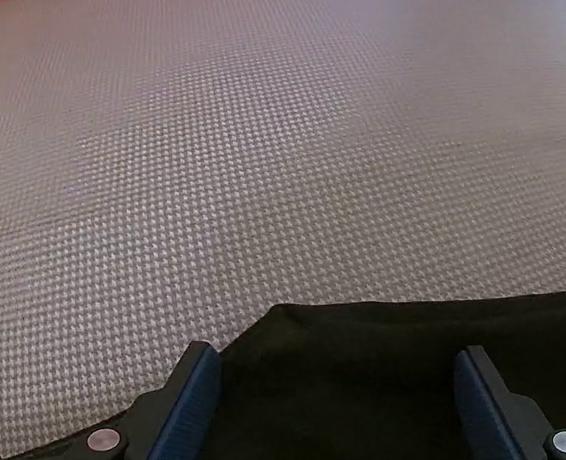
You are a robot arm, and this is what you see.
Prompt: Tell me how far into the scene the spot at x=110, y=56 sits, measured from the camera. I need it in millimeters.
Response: That's 227 mm.

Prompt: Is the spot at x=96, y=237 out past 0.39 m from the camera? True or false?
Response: False

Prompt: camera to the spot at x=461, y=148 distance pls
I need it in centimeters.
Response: Close to 18.2 cm.

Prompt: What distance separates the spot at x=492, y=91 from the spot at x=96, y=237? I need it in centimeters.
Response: Just about 19.9 cm.

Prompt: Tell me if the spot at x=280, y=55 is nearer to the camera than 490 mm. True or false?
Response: True

